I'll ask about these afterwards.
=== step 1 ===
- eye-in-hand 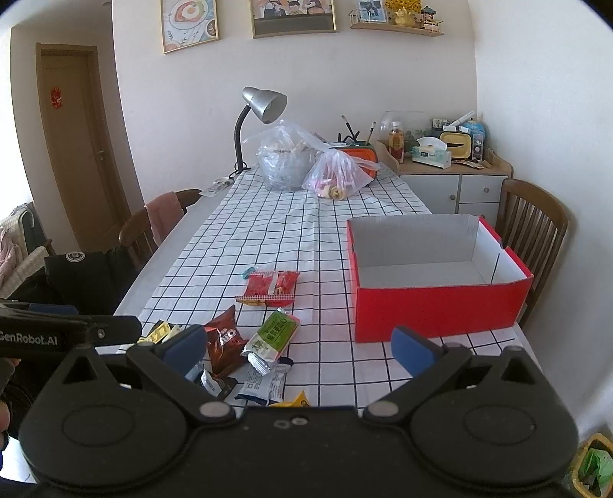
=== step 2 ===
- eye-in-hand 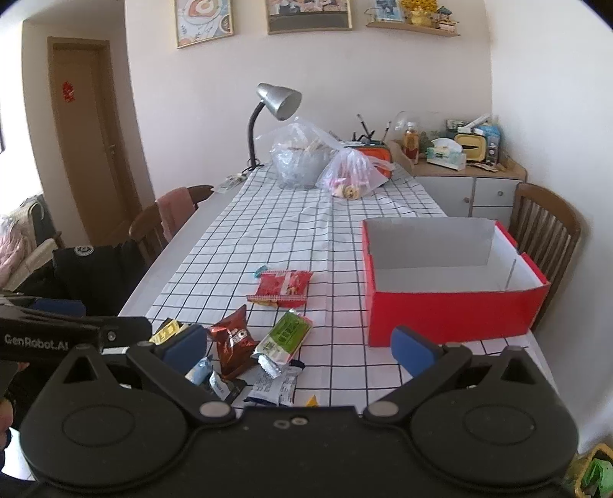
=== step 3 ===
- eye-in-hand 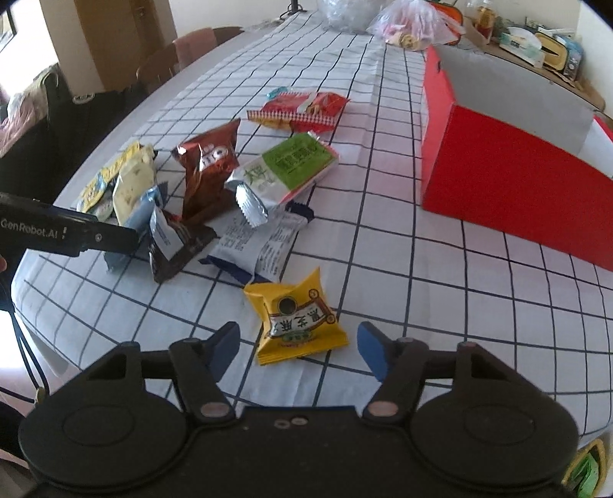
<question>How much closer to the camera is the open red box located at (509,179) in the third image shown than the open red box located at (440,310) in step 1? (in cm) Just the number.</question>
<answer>19</answer>
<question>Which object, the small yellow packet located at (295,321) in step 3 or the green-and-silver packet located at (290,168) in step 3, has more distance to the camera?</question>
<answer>green-and-silver packet</answer>
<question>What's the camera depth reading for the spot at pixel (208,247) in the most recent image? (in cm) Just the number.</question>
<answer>23</answer>
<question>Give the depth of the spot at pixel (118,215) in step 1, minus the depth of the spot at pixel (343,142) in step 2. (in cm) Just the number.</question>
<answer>153</answer>
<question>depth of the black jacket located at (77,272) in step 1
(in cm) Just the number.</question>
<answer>71</answer>
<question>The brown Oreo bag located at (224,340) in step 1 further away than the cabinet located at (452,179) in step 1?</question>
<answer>no</answer>
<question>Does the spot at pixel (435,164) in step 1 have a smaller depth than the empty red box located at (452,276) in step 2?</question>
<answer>no</answer>
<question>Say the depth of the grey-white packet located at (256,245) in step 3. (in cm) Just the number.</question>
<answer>20</answer>
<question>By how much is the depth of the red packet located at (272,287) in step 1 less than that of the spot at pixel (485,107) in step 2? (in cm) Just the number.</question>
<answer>61</answer>
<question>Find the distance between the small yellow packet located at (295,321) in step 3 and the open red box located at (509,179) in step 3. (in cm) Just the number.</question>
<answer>19</answer>
